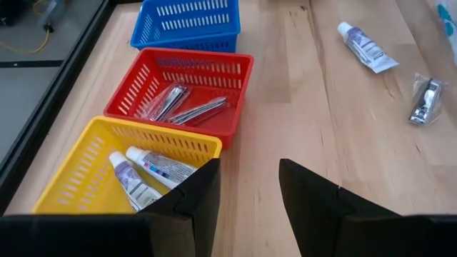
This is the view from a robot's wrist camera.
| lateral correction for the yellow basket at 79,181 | Left. |
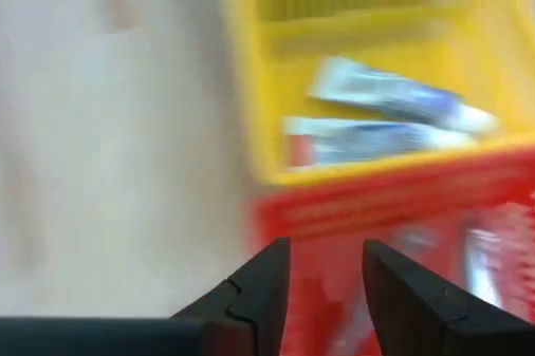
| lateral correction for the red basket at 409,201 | Right. |
